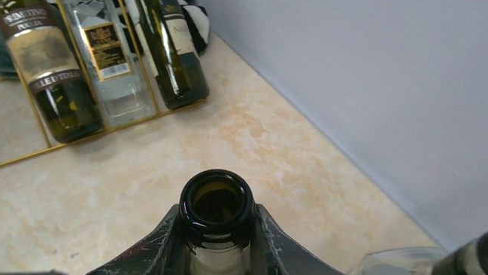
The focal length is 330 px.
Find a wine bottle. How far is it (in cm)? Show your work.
Position in the image: (43, 56)
Edge pixels: (19, 70), (68, 47)
Size in pixels = sqrt((68 - 19)^2 + (70 - 47)^2) = 54 px
Physical size ≈ 7.0 cm
Depth = focal length * physical size / size in pixels = 330 * 7.0 / 54 = 42.8 cm
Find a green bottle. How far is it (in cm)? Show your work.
Position in the image: (151, 2)
Edge pixels: (144, 50), (189, 33)
Size in pixels = sqrt((189 - 144)^2 + (50 - 33)^2) = 48 px
Physical size ≈ 7.0 cm
Depth = focal length * physical size / size in pixels = 330 * 7.0 / 48 = 48.1 cm
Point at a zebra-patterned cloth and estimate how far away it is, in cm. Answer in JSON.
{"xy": [198, 27], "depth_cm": 61.0}
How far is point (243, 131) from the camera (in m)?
0.52
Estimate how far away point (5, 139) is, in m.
0.50
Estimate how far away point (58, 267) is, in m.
0.39
